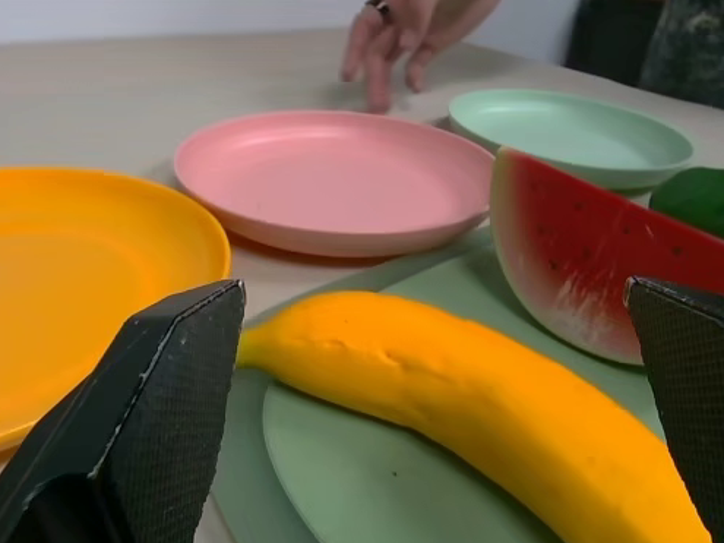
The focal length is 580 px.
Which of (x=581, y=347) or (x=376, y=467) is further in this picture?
(x=581, y=347)

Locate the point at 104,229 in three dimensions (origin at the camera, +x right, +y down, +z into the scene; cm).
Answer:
(-12.6, -2.1, 28.7)

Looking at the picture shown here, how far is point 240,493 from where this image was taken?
16.5 cm

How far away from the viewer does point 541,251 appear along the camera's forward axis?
241mm

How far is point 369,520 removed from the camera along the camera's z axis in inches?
6.28

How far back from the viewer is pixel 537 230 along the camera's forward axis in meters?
0.241

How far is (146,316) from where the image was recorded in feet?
0.258

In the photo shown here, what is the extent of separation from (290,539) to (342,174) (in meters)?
0.254

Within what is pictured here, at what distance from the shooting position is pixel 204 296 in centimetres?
8.9

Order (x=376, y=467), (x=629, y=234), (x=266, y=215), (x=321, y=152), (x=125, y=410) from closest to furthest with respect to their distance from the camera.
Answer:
(x=125, y=410) < (x=376, y=467) < (x=629, y=234) < (x=266, y=215) < (x=321, y=152)

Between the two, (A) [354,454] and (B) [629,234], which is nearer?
(A) [354,454]

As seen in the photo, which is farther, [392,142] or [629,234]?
[392,142]

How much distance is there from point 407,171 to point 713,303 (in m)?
0.313

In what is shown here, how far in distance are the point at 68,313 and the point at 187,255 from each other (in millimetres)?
54

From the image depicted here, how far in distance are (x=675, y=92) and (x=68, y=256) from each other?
82.0cm

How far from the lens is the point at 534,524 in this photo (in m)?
0.158

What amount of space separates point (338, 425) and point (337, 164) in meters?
0.232

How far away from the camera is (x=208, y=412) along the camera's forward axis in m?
0.086

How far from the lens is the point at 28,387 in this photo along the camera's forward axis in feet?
0.647

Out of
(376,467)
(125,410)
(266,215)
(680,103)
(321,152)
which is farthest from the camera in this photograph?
(680,103)

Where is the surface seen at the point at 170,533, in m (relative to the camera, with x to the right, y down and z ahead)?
(-0.024, 0.032, 0.073)

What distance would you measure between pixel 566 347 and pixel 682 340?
0.162m

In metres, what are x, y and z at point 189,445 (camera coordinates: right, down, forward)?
(-0.023, 0.023, 0.079)
